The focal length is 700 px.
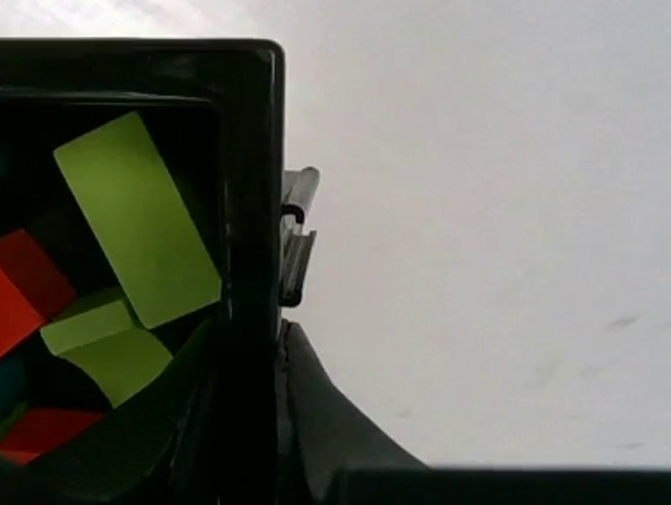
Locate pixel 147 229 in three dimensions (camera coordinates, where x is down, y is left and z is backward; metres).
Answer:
(-0.005, 0.043, -0.156)

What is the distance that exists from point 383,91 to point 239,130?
0.504 feet

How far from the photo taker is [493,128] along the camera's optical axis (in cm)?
27.4

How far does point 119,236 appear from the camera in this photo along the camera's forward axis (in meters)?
0.155

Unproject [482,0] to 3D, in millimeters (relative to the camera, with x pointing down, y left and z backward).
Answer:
(-93, -54, -262)

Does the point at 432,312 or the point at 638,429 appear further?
the point at 638,429

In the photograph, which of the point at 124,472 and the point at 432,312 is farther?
the point at 432,312

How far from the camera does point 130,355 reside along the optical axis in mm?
171

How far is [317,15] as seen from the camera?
238 millimetres

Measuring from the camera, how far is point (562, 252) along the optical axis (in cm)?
29.8

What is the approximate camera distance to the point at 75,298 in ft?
0.574

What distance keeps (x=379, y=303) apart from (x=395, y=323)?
1.1 cm

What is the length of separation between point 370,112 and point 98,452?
19.4 cm

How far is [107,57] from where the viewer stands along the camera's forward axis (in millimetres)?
105

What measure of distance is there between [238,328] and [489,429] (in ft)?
0.696

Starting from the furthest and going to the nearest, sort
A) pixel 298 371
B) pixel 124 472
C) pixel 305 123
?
pixel 305 123
pixel 298 371
pixel 124 472

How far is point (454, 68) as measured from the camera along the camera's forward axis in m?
0.262

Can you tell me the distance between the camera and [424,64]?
257 millimetres

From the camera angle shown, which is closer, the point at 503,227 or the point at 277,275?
the point at 277,275

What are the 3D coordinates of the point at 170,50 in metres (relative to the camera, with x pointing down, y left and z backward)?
(-0.031, 0.025, -0.105)

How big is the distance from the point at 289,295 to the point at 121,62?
0.049 metres

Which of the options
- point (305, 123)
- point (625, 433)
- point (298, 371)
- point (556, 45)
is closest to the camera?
point (298, 371)

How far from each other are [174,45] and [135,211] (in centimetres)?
5.8
